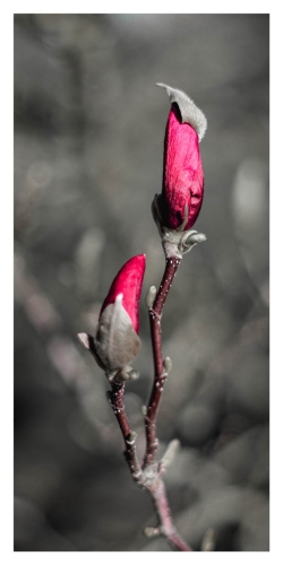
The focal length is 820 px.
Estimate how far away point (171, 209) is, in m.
0.28
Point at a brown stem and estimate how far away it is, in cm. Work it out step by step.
Position in the image: (157, 359)
Edges: (148, 463), (166, 260)
Apparent size = sqrt((166 - 148)^2 + (463 - 260)^2) = 204 px
Real size ≈ 7.1 cm
Distance = focal length * real size / apparent size = 820 * 7.1 / 204 = 28.5 cm
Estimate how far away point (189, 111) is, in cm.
27.4
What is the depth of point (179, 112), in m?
0.28
